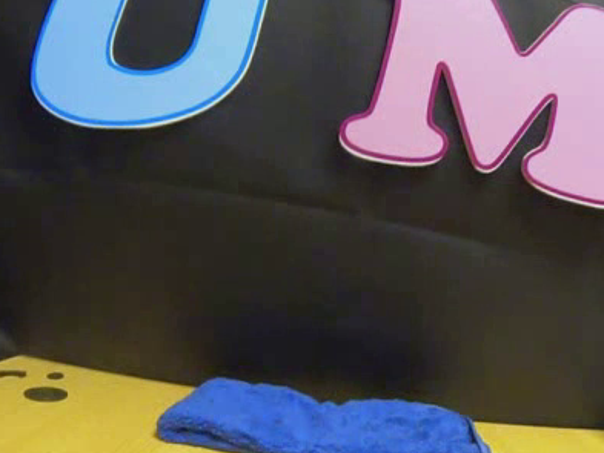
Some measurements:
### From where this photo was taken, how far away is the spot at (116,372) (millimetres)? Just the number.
655

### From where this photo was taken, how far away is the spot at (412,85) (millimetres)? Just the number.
579

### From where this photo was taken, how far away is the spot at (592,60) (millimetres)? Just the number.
555

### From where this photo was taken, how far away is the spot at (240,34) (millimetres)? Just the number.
581

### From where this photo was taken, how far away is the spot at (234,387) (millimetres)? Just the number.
601

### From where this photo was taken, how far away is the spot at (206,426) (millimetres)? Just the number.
452

